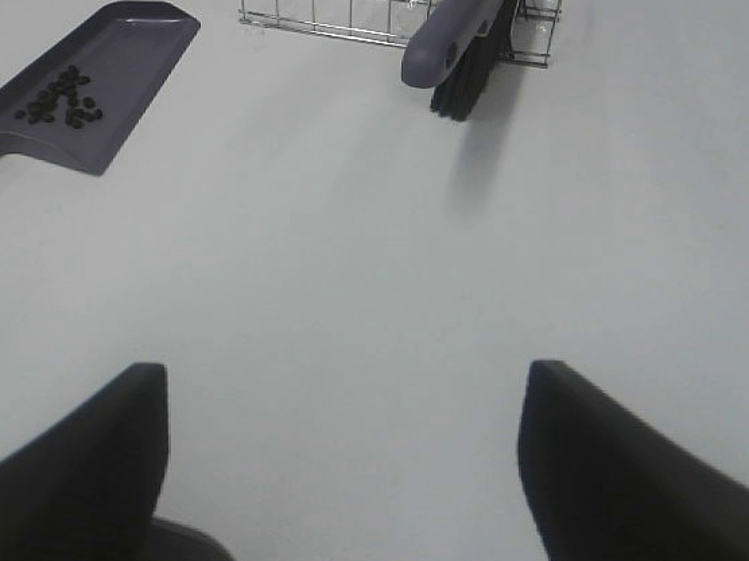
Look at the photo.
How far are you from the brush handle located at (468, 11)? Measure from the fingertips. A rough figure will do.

Roughly 0.38m

